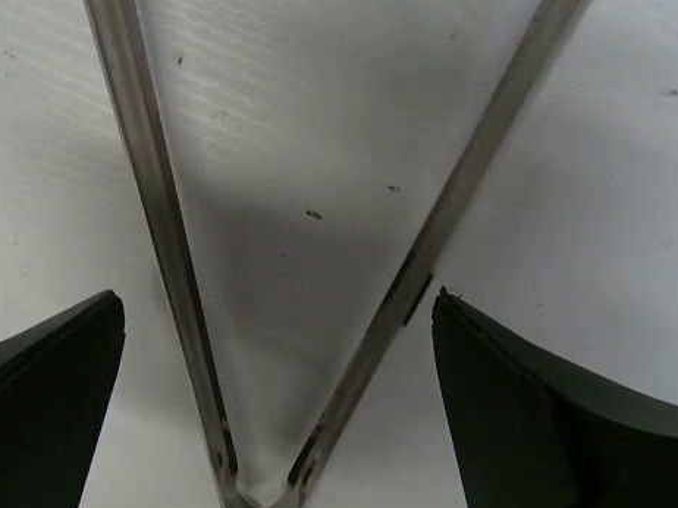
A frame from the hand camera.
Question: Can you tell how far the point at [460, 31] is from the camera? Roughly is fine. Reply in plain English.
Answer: The point at [460, 31] has a depth from the camera of 14 cm.

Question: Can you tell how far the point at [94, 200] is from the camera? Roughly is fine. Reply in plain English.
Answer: The point at [94, 200] has a depth from the camera of 16 cm.

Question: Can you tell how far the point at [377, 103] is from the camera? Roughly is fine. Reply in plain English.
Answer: The point at [377, 103] has a depth from the camera of 14 cm.

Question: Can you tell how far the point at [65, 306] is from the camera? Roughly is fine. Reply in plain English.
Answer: The point at [65, 306] has a depth from the camera of 17 cm.

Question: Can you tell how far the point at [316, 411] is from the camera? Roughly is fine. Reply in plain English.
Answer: The point at [316, 411] has a depth from the camera of 19 cm.

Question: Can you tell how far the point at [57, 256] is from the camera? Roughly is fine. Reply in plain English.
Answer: The point at [57, 256] has a depth from the camera of 17 cm.

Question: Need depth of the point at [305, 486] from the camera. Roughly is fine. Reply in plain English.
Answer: The point at [305, 486] is at a depth of 21 cm.

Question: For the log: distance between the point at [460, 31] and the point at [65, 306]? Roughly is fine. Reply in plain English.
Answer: The real-world distance between the point at [460, 31] and the point at [65, 306] is approximately 14 cm.

